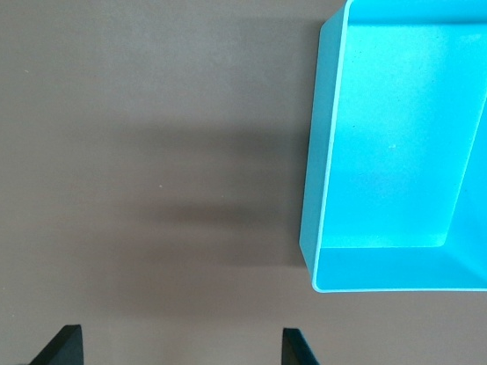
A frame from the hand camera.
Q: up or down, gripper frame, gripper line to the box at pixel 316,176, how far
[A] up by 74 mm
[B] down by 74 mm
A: A
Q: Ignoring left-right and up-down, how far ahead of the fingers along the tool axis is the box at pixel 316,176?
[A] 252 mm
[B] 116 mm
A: A
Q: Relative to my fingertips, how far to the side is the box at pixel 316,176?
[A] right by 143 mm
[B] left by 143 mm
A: A
